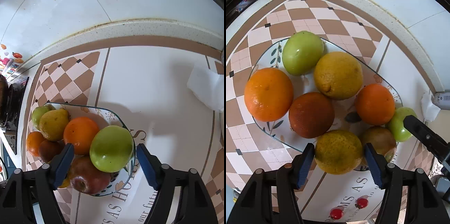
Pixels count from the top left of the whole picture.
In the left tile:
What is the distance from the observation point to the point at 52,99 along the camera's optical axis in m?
0.264

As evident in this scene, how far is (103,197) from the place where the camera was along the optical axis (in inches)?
6.45

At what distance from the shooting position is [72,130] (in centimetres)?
14.8

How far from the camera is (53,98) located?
0.262 meters

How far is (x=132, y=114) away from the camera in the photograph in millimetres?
177

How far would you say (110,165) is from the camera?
10.5 centimetres

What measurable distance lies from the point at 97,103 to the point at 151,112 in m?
0.103

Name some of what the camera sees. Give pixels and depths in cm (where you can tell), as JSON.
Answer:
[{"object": "folded white tissue", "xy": [210, 92]}, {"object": "red apple", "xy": [89, 175], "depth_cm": 11.6}, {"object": "table", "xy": [157, 96], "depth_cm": 16.6}]

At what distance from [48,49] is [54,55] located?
0.115ft

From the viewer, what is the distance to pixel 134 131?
17.0 cm

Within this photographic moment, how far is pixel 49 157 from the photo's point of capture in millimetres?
166

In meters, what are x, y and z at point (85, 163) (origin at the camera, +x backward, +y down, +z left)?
(-0.130, 0.070, 0.036)

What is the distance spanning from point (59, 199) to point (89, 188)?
0.211m

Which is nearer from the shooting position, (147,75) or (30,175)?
(30,175)

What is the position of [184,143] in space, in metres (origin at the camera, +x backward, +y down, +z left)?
(-0.136, 0.047, -0.117)

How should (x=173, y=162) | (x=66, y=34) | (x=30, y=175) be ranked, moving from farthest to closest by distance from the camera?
(x=66, y=34)
(x=173, y=162)
(x=30, y=175)

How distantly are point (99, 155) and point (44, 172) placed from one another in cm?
6.0

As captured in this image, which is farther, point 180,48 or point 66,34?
point 66,34
